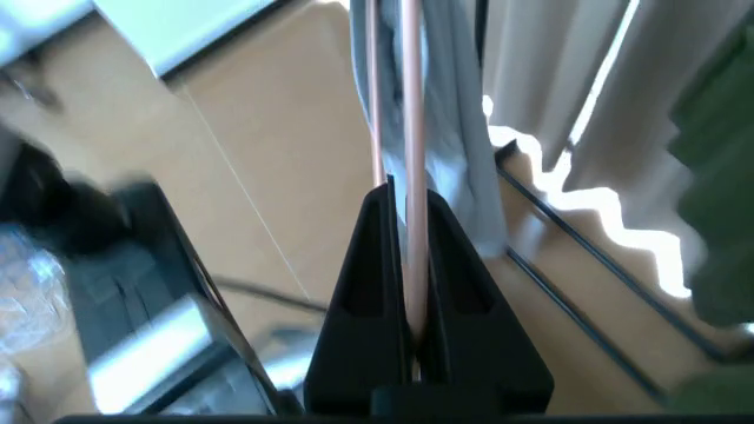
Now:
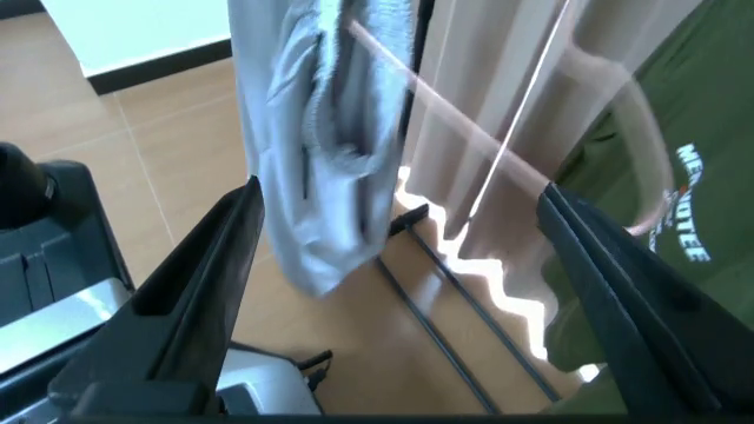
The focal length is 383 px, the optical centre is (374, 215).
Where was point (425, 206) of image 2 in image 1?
[514, 141]
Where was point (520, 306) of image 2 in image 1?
[643, 239]
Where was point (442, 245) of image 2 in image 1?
[538, 180]
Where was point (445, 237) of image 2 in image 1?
[543, 170]
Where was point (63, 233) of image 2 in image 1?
[148, 257]
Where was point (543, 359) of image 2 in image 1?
[682, 298]
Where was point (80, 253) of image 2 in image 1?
[164, 274]
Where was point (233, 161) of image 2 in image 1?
[303, 130]
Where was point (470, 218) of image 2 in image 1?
[573, 146]
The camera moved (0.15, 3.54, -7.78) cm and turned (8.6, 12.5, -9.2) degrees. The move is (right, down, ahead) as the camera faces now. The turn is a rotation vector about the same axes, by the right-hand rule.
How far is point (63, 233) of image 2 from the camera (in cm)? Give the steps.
Match in image 1: (148, 257)
Lens distortion: small
Corrected for the turn = (148, 257) rotated by (-8.6, -12.5, 9.2) degrees = (-1, 277)
Parallax in x = -1 - 63 = -64 px
Pixels from centre = -1 - 374 = -375 px
Depth = (focal length * move right - pixels from centre * move ahead) / parallax = (383 * 0.15 - (-375) * (-7.78)) / (-64) = (57.45 - 2917.5) / (-64) = -2860.05 / (-64) = 44.7 cm
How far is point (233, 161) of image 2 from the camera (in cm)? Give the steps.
Match in image 1: (303, 130)
Lens distortion: small
Corrected for the turn = (303, 130) rotated by (-8.6, -12.5, 9.2) degrees = (226, 168)
Parallax in x = 226 - 233 = -7 px, too small to triangulate
Depth by eye ≈ 148.9 cm
